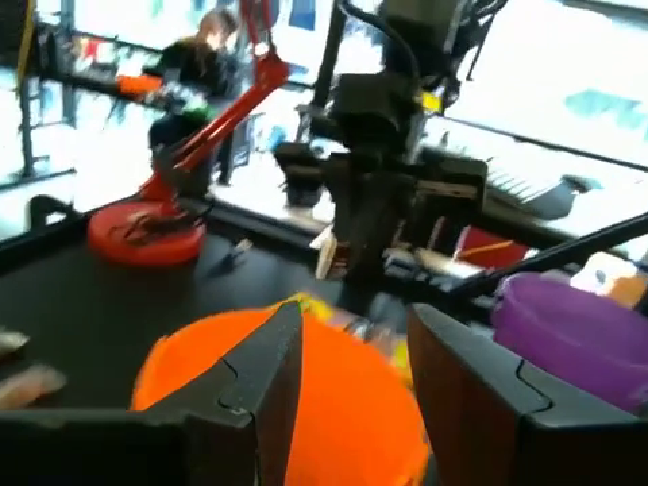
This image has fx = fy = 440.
Prompt: So how far away from us is pixel [500, 205] in this picture?
(A) 93.6 cm (B) 60.7 cm (C) 144.4 cm
Response: (A)

Prompt: For my depth test, please say which of pixel [431, 315] and pixel [647, 336] is the farther object.
(A) pixel [431, 315] (B) pixel [647, 336]
Response: (B)

Prompt: Camera distance of pixel [616, 84]?
(A) 280.3 cm (B) 176.3 cm (C) 445.8 cm
Response: (A)

Prompt: Guess how far pixel [174, 316] is from the lens.
(A) 45.4 cm (B) 7.8 cm (C) 25.2 cm (D) 14.0 cm
Response: (A)

